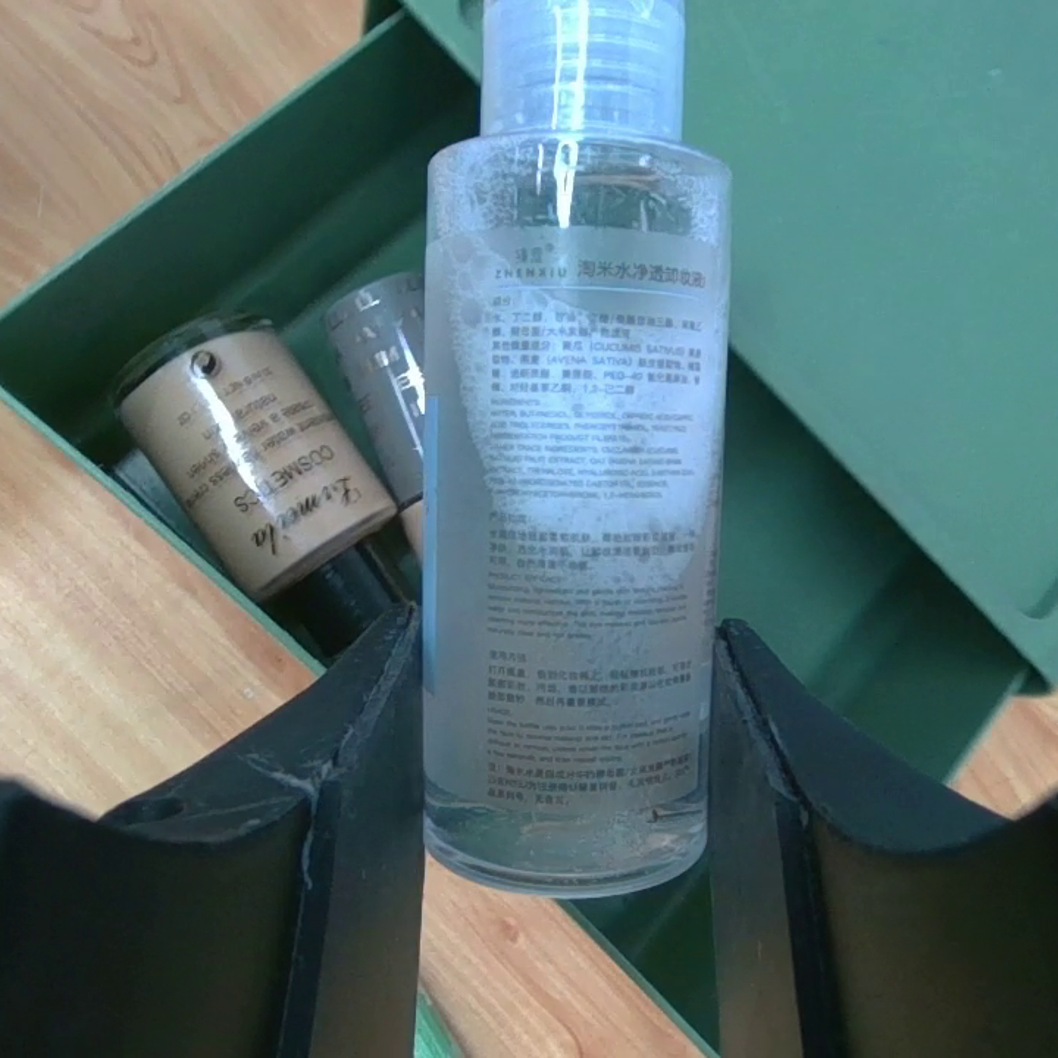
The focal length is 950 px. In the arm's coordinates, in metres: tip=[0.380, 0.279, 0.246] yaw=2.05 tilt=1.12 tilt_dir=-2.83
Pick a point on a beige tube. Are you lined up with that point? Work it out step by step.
Beige tube: pixel (259, 475)
Spot straight below the gripper: (575, 634)
Error right in the picture ≈ -0.050 m
Error up in the picture ≈ 0.034 m
Picture right, in the arm's axes = (cos(yaw), sin(yaw)) = (cos(2.05), sin(2.05)) = (-0.461, 0.887)
Picture up, in the arm's axes = (-sin(yaw), cos(yaw)) = (-0.887, -0.461)
Move = error right × picture right + error up × picture up = -0.050 × (-0.461, 0.887) + 0.034 × (-0.887, -0.461) = (-0.007, -0.060) m
Goal = tip + move = (0.380, 0.279) + (-0.007, -0.060) = (0.373, 0.219) m
Length of the move = √((-0.007)² + (-0.060)²) = 0.060 m
Lined up (within 0.02 m)? 0.060 ≥ 0.02, so no
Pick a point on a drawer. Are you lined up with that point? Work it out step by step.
Drawer: pixel (977, 331)
Spot straight below the gripper: (575, 634)
Error right in the picture ≈ 0.090 m
Error up in the picture ≈ 0.066 m
Picture right, in the arm's axes = (cos(yaw), sin(yaw)) = (cos(2.05), sin(2.05)) = (-0.461, 0.887)
Picture up, in the arm's axes = (-sin(yaw), cos(yaw)) = (-0.887, -0.461)
Move = error right × picture right + error up × picture up = 0.090 × (-0.461, 0.887) + 0.066 × (-0.887, -0.461) = (-0.100, 0.049) m
Goal = tip + move = (0.380, 0.279) + (-0.100, 0.049) = (0.280, 0.328) m
Length of the move = √((-0.100)² + 0.049²) = 0.111 m
Lined up (within 0.02 m)? 0.111 ≥ 0.02, so no
